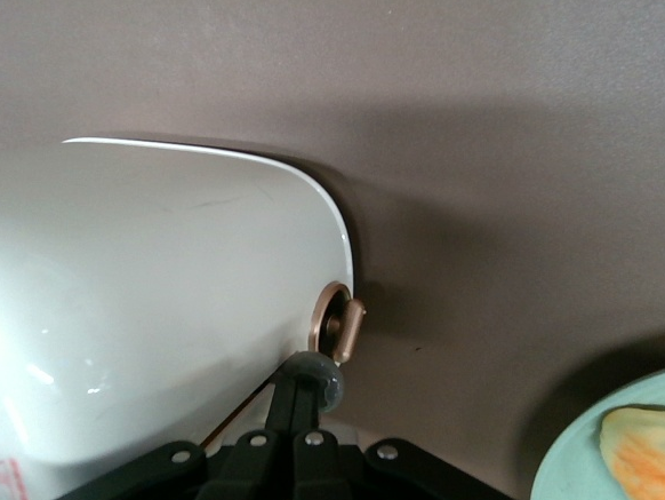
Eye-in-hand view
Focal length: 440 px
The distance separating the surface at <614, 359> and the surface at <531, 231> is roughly 2.7 in.
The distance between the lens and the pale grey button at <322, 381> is 6.3 in.
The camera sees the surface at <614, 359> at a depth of 7.7 in.
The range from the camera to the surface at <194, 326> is 5.0 in.
